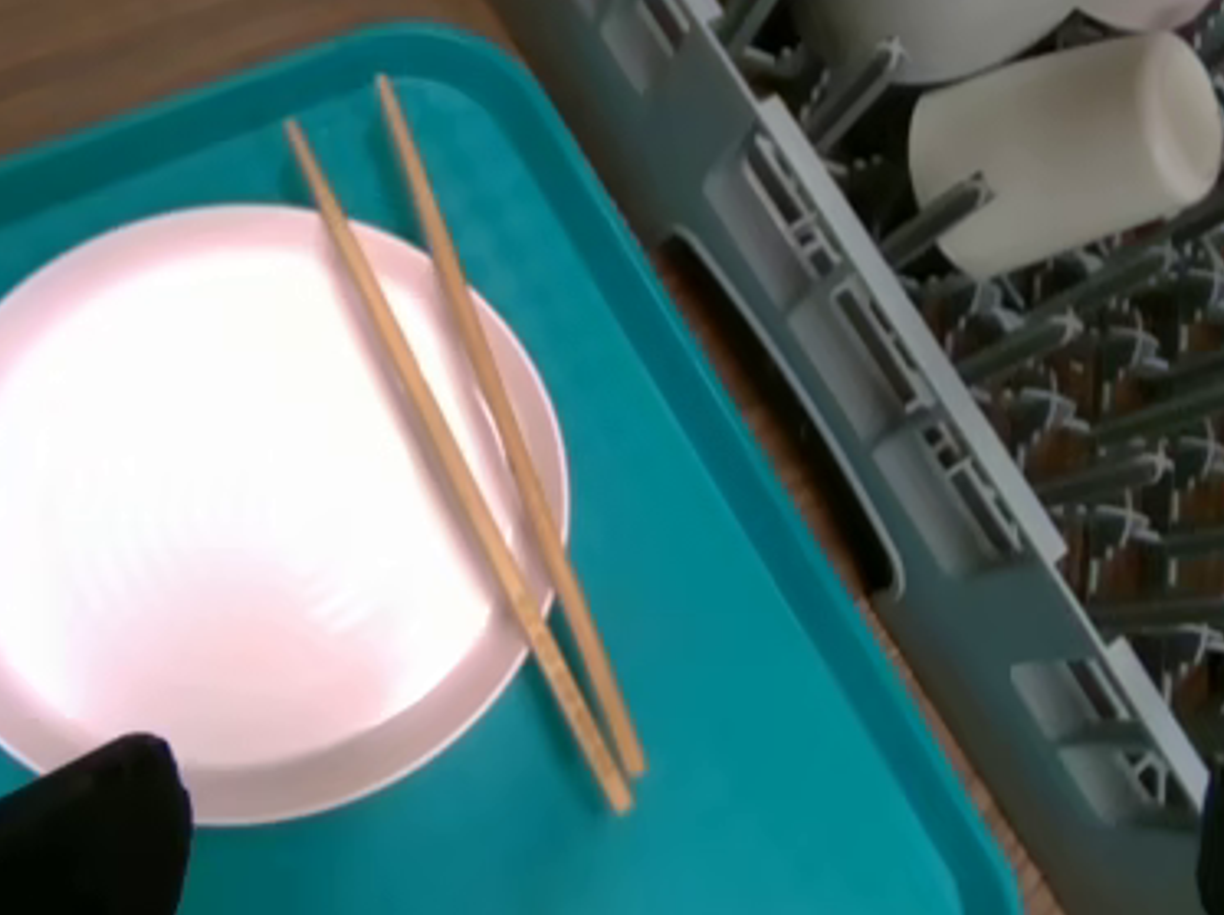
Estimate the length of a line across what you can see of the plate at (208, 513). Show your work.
Physical size ≈ 18.0 cm
Opposite edges: (43, 266), (304, 813)
Size in pixels = √((304 − 43)² + (813 − 266)²) = 606 px
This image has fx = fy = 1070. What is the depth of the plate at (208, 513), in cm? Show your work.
Depth = focal length × physical size / size in pixels = 1070 × 18.0 / 606 = 31.8 cm
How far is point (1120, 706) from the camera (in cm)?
31.6
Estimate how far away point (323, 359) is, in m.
0.350
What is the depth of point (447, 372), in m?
0.357
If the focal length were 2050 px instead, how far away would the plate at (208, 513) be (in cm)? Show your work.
Depth = focal length × physical size / size in pixels = 2050 × 18.0 / 606 = 60.9 cm
